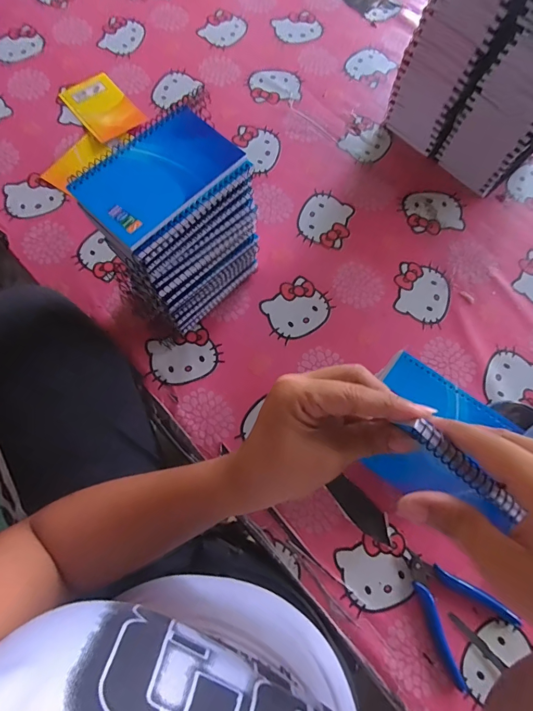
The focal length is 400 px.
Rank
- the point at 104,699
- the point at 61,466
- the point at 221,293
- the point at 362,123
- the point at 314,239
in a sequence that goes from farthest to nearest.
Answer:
the point at 362,123 → the point at 314,239 → the point at 221,293 → the point at 61,466 → the point at 104,699

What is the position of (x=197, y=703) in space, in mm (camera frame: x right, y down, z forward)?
(-31, 158, 180)

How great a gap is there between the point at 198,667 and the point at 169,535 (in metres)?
0.092

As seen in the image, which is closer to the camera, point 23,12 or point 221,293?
point 221,293

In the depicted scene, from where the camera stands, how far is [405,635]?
395mm

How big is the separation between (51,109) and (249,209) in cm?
44.0

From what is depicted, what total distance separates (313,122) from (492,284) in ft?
1.169

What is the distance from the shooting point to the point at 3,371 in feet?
1.269

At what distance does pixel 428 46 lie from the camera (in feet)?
1.613

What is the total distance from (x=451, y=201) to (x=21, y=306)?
0.561 meters

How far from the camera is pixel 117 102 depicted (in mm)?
616

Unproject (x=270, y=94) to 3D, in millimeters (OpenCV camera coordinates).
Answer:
(6, -407, 622)

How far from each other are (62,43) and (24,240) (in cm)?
37.6

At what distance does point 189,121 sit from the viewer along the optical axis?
35.1 centimetres

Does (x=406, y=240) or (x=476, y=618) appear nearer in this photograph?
(x=476, y=618)

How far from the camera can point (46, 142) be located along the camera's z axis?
579mm

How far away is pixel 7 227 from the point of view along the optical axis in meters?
0.529

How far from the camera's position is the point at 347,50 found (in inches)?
25.89

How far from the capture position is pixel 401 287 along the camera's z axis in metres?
0.521

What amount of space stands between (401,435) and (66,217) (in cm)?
51.9

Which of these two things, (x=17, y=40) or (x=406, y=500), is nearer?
(x=406, y=500)

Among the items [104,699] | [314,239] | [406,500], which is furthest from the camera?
[314,239]

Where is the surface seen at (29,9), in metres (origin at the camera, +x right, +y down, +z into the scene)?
(-0.393, -0.575, 0.661)
